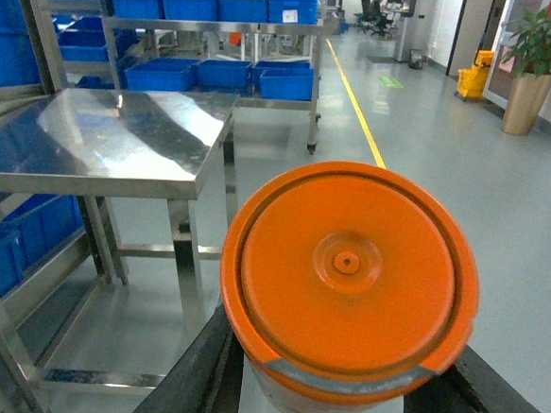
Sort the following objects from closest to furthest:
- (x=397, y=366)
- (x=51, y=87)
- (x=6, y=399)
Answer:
(x=397, y=366) < (x=6, y=399) < (x=51, y=87)

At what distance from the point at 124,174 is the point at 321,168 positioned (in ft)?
2.142

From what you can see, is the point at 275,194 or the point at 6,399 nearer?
the point at 275,194

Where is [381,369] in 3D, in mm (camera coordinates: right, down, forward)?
(18, 27, 63)

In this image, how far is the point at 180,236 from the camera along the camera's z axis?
0.712m

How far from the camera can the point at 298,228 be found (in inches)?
2.66

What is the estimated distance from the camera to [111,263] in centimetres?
147.9

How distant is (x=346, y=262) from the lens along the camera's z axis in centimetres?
6.6

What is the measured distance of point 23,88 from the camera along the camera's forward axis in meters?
1.066

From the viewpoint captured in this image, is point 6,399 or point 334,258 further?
point 6,399

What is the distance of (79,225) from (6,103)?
2.010 ft

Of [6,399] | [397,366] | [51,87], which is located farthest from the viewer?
[51,87]

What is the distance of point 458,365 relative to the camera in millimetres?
69

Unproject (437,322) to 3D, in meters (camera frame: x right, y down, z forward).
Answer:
(0.028, 0.020, 0.065)

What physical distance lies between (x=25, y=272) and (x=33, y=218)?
16.9 centimetres

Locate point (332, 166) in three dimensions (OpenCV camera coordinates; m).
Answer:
(0.011, -0.008, 0.073)

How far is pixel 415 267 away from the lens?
0.065 meters

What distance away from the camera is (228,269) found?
0.070 m

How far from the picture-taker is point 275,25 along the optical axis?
253.9cm

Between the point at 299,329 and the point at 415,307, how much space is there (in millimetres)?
21

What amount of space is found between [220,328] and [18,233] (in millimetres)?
1263

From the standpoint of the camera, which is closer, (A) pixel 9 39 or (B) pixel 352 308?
(B) pixel 352 308
